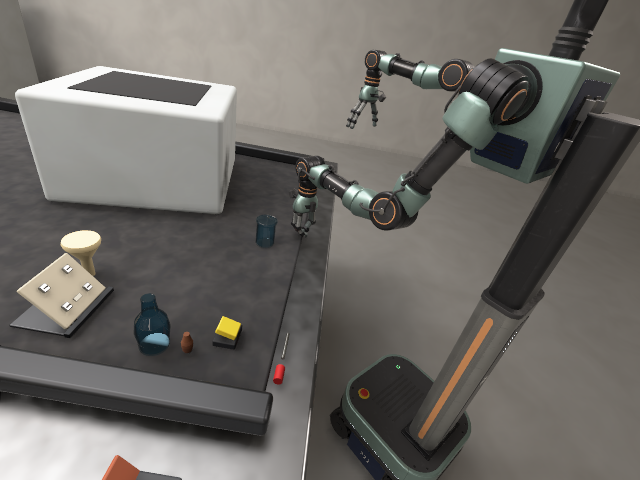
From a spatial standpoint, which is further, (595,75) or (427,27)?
(427,27)

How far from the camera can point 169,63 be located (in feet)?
16.340

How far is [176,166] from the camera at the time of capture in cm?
106.8

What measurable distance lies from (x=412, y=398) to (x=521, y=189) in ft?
14.807

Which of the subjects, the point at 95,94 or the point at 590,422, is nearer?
the point at 95,94

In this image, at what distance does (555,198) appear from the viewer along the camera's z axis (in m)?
0.755

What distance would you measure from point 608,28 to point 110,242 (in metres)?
6.122

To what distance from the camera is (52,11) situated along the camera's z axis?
474.9cm

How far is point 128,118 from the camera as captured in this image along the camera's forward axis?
0.975 meters

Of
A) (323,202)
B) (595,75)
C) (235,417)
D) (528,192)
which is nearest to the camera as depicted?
(235,417)

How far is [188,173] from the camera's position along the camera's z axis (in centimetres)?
108.6

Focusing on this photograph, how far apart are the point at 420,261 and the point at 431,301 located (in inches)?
19.52

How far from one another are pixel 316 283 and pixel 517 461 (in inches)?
54.49

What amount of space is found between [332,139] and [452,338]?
398.2 centimetres

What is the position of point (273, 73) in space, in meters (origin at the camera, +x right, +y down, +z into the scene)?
(-0.681, -2.438, 4.938)

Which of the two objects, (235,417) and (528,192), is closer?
(235,417)

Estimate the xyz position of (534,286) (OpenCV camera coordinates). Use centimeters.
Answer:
(54.1, 11.7, 85.1)

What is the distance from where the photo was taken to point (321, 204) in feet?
4.692

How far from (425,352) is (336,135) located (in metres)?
4.080

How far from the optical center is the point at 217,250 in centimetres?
101.9

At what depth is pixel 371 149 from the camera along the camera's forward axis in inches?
211.16

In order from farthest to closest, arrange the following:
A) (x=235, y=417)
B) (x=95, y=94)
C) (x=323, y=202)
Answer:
(x=323, y=202) → (x=95, y=94) → (x=235, y=417)

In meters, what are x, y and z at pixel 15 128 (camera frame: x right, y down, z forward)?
(-1.389, -0.509, 1.538)
